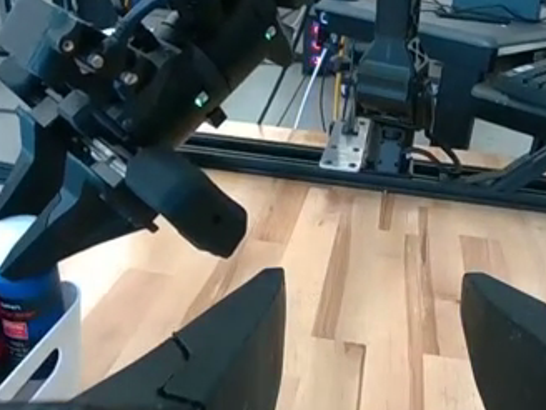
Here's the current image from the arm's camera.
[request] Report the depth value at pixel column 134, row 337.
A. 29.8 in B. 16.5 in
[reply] B
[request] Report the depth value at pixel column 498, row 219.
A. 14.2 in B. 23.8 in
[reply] B
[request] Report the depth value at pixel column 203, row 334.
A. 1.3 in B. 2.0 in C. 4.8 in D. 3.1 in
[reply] D
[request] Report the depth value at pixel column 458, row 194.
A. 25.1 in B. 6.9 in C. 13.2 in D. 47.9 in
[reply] A
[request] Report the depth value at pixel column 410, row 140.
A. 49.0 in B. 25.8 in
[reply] B
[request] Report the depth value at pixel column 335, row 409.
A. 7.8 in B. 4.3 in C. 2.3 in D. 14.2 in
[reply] D
